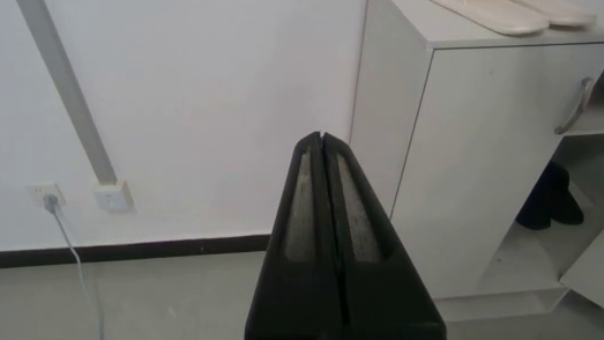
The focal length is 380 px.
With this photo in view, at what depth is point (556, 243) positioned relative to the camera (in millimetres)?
1051

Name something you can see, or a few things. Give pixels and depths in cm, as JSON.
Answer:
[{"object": "metal handle", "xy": [575, 105], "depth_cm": 58.4}]

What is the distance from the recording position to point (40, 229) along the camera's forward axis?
106.5cm

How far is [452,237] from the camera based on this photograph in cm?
78.7

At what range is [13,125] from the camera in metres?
0.836

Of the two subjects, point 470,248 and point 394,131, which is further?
point 470,248

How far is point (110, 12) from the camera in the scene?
2.290 ft

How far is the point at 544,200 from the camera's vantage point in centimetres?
90.8

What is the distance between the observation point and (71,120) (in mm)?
811

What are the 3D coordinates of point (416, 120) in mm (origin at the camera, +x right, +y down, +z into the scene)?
(170, -73, 567)

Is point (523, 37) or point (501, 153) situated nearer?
point (523, 37)

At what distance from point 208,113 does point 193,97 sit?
0.053 metres

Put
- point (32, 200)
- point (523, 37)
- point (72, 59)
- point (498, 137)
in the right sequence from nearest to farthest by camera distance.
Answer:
point (523, 37)
point (498, 137)
point (72, 59)
point (32, 200)

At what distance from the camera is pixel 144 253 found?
1.171 m

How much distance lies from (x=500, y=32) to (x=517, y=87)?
8.3 cm

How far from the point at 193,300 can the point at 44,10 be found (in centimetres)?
82.0

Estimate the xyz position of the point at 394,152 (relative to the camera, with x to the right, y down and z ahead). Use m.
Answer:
(0.161, -0.031, 0.667)

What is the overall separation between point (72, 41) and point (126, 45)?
0.334ft
